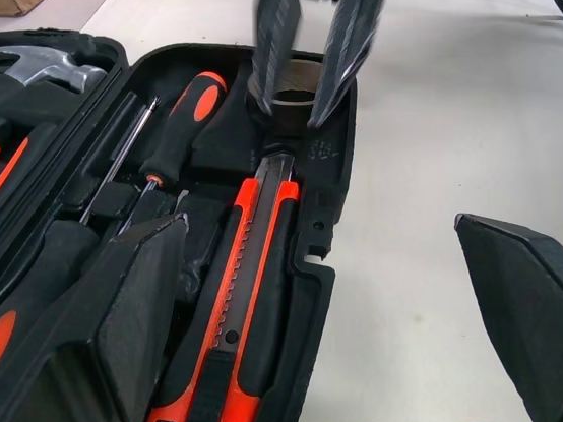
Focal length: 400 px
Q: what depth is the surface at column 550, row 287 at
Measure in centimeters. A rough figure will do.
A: 7 cm or so.
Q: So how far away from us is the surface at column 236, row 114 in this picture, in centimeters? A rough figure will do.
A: Its depth is about 22 cm.
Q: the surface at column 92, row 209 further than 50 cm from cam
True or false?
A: false
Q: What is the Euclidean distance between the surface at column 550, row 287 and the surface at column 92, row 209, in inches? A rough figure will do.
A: Roughly 7 in.
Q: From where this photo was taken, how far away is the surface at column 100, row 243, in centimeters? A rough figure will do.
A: Looks like 18 cm.
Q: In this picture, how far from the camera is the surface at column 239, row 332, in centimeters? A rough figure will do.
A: Roughly 15 cm from the viewpoint.
